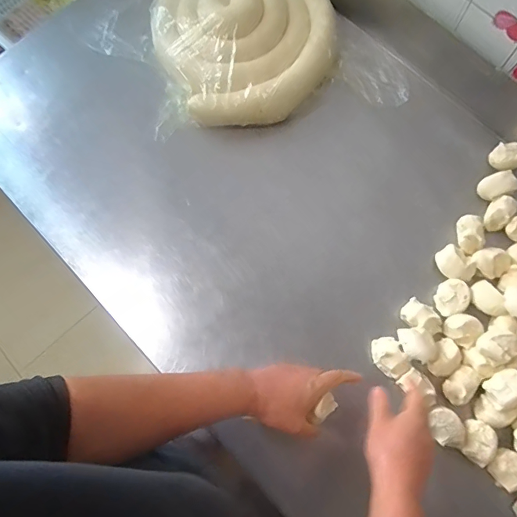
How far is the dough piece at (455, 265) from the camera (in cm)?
68.8
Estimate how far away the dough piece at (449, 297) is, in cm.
67.4
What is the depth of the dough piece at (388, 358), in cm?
65.2
